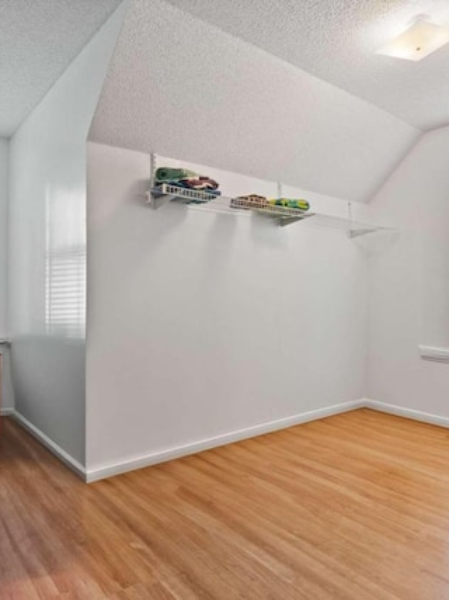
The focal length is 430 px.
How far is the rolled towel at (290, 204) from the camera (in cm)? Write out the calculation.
Endpoints: (270, 200), (310, 207)
True size ~ 32.2 cm
Apparent size = sqrt((310 - 270)**2 + (207 - 200)**2) = 41 px
Distance = focal length * true size / apparent size = 430 * 32.2 / 41 = 337.7 cm
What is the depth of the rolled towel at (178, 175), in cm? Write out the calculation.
Endpoints: (154, 174), (198, 174)
True size ~ 28.0 cm
Apparent size = 198 - 154 = 44 px
Distance = focal length * true size / apparent size = 430 * 28.0 / 44 = 273.6 cm
